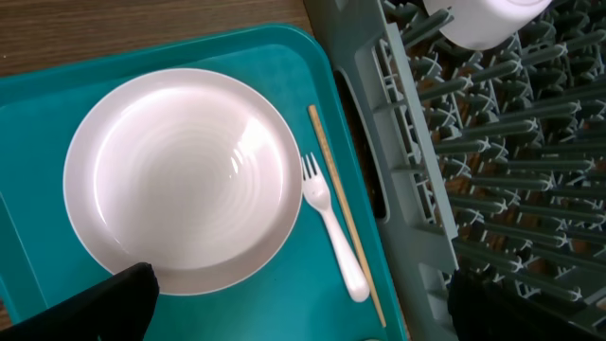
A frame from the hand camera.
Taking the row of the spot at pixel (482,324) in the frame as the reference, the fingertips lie above it.
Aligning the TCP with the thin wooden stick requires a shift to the right.
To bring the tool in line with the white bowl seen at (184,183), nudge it left.
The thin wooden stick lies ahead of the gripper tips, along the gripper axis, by 0.21 m.
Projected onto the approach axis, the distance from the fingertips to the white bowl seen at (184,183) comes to 0.16 m.
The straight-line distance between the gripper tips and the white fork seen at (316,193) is 0.20 m.
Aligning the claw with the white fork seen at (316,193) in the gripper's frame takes 0.01 m to the right and 0.08 m down.
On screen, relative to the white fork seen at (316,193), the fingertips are lower.
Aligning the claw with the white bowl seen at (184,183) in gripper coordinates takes 0.10 m to the left and 0.05 m down.
